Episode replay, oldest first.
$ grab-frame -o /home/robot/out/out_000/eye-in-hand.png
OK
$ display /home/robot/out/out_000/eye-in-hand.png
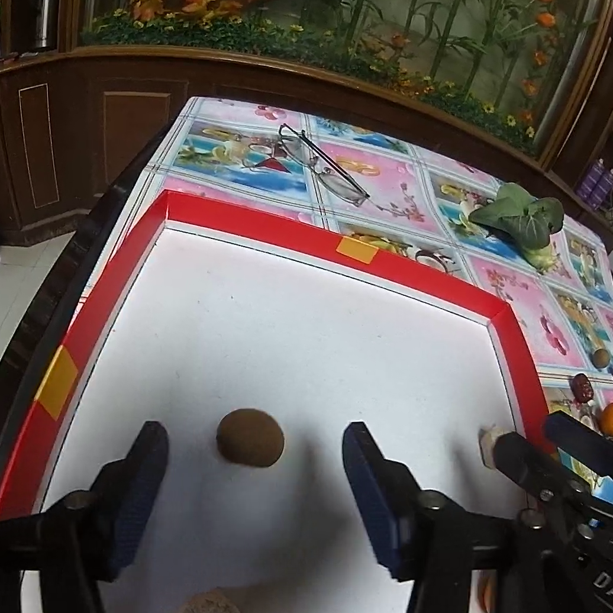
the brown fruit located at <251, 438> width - 3 cm
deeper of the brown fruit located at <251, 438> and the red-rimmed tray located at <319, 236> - the red-rimmed tray
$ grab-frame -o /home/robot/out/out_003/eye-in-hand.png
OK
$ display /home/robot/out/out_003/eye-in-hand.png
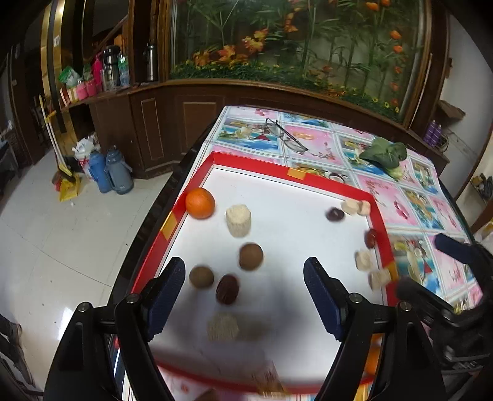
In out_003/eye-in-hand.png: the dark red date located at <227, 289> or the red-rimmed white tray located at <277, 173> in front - the dark red date
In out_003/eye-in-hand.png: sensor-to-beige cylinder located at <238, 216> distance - 18 cm
